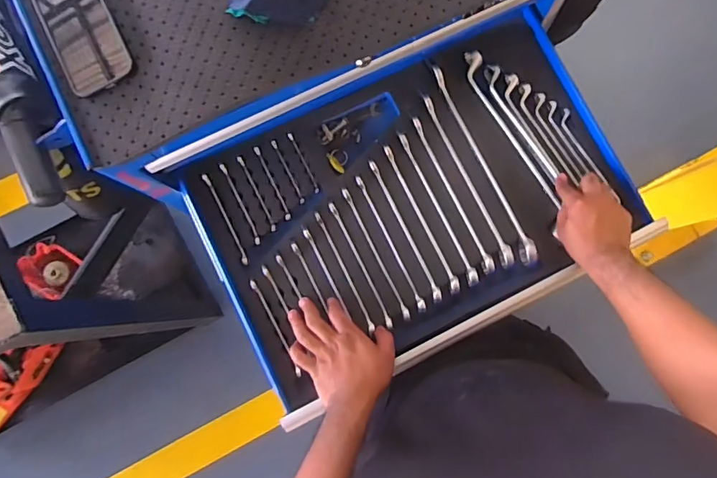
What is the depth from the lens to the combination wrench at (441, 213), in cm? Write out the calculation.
Opposite edges: (402, 132), (475, 283)
Real size across the line of sight: about 24.5 cm
Apparent size = sqrt((475 - 402)^2 + (283 - 132)^2) = 168 px
Focal length: about 490 px
Depth = focal length * real size / apparent size = 490 * 24.5 / 168 = 71.5 cm
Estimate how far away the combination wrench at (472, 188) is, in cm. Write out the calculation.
Opposite edges: (427, 96), (511, 265)
Real size across the line of sight: about 27.7 cm
Apparent size = sqrt((511 - 427)^2 + (265 - 96)^2) = 189 px
Depth = focal length * real size / apparent size = 490 * 27.7 / 189 = 71.8 cm
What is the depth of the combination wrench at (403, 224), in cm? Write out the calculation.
Opposite edges: (372, 160), (440, 302)
Real size across the line of sight: about 22.8 cm
Apparent size = sqrt((440 - 372)^2 + (302 - 160)^2) = 157 px
Depth = focal length * real size / apparent size = 490 * 22.8 / 157 = 71.2 cm
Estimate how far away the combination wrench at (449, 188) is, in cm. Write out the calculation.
Opposite edges: (403, 135), (492, 273)
Real size across the line of sight: about 23.9 cm
Apparent size = sqrt((492 - 403)^2 + (273 - 135)^2) = 164 px
Depth = focal length * real size / apparent size = 490 * 23.9 / 164 = 71.4 cm
